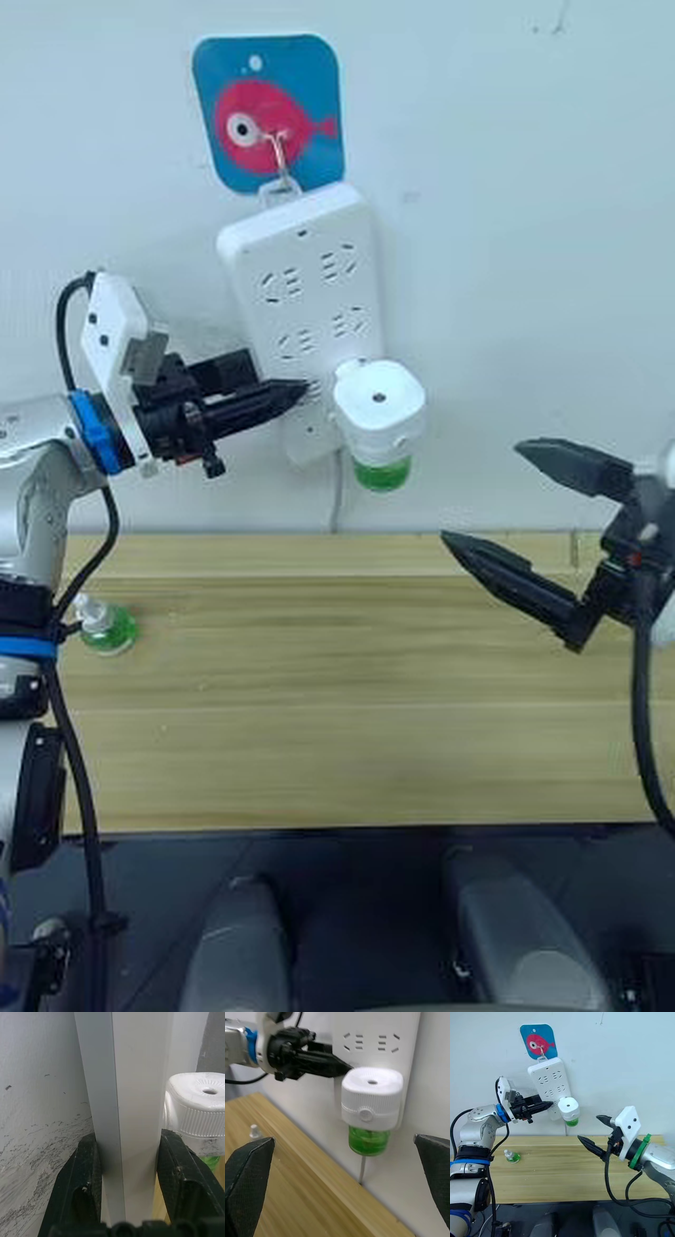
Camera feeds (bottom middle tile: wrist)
(1) How far does point (311, 1231) sit from the heater seen at (371, 1098) in millimetres? Tell me briefly.
Solution: That's roughly 266 mm.
(2) From this vantage point, how far off is the heater seen at (371, 1098) in millimetres? Tell me briefly.
Solution: It's about 175 mm away.
(3) How do point (372, 1058) and point (344, 1229) compare, which is closer to the camera? Tell me briefly.
Solution: Point (372, 1058), it seems.
(4) Depth reading at point (311, 1231) in millimetres? Tell me briefly.
Solution: That's 336 mm.
(5) How far away from the viewer does point (437, 1188) sit in millimetres? Tell me briefly.
Solution: It's 85 mm away.
